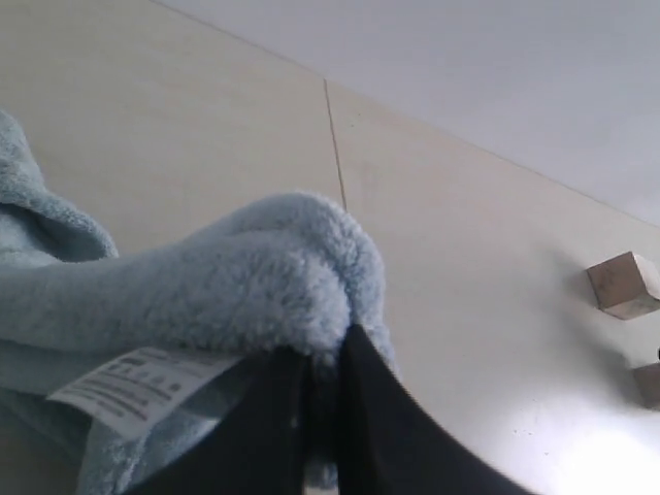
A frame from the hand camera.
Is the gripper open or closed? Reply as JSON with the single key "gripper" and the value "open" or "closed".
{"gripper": "closed"}

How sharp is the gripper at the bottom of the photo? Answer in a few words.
Blurry and out of focus

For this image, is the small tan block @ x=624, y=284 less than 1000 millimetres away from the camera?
Yes

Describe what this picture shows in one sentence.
A dark gripper at the bottom of the view is at a fuzzy blue-grey cloth with a white printed tag, above a pale tabletop with small tan blocks at the right edge.

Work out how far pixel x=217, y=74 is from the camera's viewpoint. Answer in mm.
574

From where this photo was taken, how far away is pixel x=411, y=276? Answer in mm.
602

